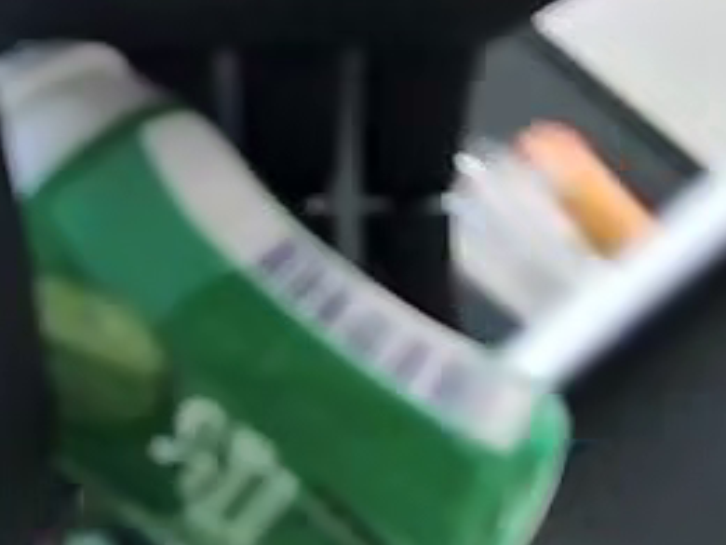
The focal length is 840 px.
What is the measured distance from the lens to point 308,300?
0.292 feet

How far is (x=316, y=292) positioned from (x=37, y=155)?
3.3 centimetres

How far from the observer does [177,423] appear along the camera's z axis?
8.5 centimetres

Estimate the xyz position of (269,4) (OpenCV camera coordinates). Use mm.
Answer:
(-7, -20, 63)

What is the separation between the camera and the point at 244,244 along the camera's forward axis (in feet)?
0.289

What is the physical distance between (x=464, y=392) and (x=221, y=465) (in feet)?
0.088

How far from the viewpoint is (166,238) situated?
0.279ft

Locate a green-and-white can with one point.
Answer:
[291, 465]

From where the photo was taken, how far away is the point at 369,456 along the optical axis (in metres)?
0.089

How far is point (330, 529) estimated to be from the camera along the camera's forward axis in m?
0.089

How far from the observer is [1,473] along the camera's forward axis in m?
0.071

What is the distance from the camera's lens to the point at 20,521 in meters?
0.075

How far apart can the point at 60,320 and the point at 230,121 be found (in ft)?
0.125

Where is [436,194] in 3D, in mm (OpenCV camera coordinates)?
(10, -11, 124)
